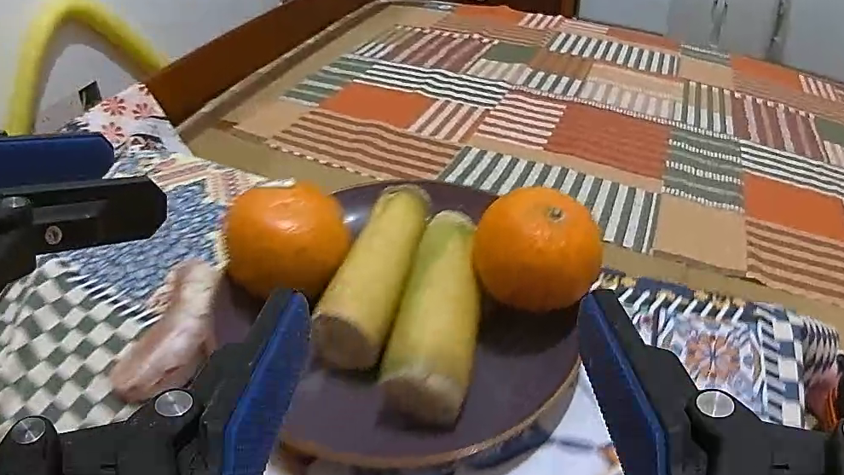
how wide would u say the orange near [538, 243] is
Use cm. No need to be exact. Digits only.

6

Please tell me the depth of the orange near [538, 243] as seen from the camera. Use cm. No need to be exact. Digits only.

23

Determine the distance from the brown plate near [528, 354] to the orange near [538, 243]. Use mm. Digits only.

55

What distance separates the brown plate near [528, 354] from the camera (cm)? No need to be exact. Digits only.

24

